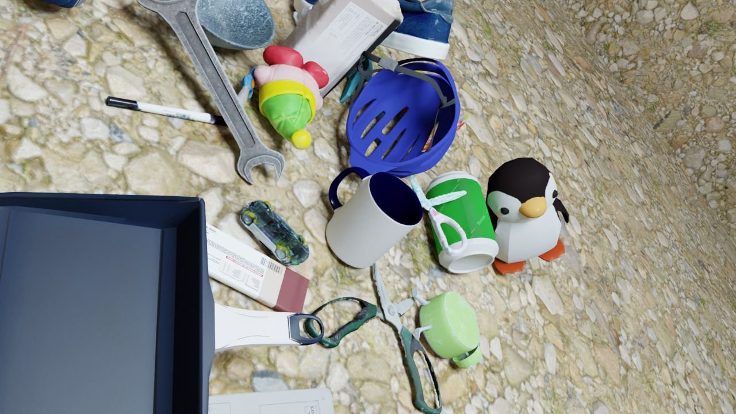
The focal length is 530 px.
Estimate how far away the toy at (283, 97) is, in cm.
66.6
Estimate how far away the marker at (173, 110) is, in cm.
58.7
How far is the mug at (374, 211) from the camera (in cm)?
64.8
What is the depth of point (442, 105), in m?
0.849
